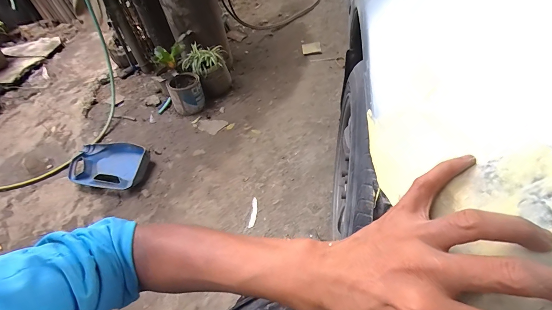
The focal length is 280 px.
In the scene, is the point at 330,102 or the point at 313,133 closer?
the point at 313,133

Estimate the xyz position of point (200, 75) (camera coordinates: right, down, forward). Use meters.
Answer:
(-0.364, -0.384, 1.345)

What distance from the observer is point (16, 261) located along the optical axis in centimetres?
22.2

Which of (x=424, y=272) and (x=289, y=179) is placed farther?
(x=289, y=179)

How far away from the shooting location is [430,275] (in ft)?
0.510

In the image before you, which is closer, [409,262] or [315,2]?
[409,262]

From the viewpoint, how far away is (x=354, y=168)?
0.451 m

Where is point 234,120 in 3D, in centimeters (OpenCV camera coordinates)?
(-19.8, -16.6, 132.6)

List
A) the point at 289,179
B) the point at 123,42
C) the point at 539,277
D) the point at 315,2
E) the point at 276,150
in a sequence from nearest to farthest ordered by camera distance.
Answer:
the point at 539,277
the point at 289,179
the point at 276,150
the point at 123,42
the point at 315,2

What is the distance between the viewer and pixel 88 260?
0.252 meters

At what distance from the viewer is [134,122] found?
1.389 m

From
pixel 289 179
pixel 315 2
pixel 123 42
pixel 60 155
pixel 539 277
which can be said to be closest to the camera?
pixel 539 277

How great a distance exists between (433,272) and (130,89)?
5.759ft

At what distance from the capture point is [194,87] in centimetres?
129.9

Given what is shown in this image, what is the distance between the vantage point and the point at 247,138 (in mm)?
1238

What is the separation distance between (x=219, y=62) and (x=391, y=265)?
1.315m

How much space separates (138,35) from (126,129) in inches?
26.48

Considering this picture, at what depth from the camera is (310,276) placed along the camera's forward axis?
0.209 meters

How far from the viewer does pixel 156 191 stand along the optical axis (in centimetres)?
109.7

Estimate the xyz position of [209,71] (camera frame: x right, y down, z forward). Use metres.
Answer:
(-0.321, -0.404, 1.340)

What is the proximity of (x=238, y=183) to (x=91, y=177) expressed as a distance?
588 millimetres

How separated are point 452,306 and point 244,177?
96.3cm

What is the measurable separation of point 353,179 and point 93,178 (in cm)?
106.4
